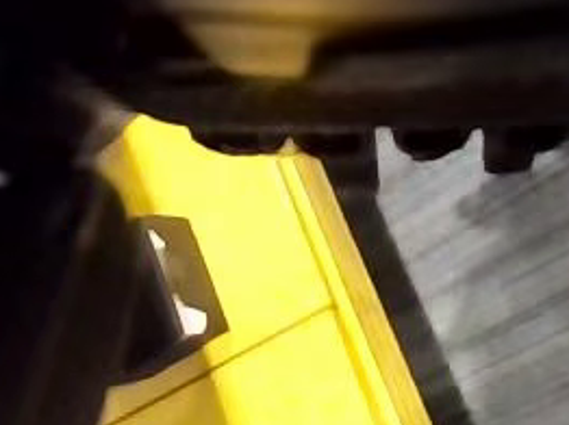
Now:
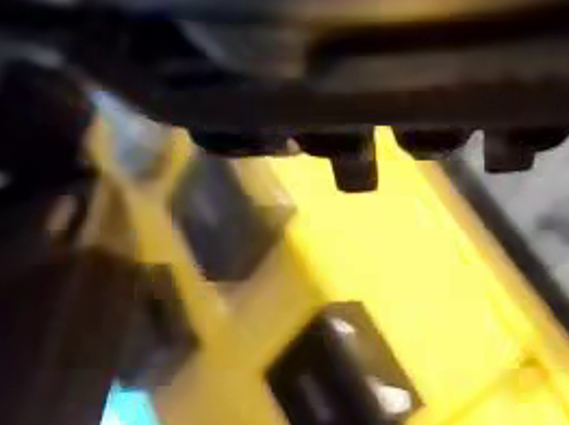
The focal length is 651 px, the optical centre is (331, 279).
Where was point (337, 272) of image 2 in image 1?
[170, 182]
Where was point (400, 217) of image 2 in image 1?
hidden
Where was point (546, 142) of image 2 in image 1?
on the gripper
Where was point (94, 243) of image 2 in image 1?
on the gripper
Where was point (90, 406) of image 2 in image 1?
on the gripper
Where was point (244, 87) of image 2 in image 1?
on the gripper
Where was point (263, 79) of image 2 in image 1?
on the gripper
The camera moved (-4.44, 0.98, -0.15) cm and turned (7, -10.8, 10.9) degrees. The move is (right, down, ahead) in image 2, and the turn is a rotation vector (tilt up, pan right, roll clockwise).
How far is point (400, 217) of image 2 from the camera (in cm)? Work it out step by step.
Same point in image 1: hidden, so can't triangulate
Depth ≈ 54.1 cm
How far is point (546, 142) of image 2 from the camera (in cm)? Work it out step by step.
Same point in image 1: it moves with the camera, so can't triangulate
Depth ≈ 9.2 cm
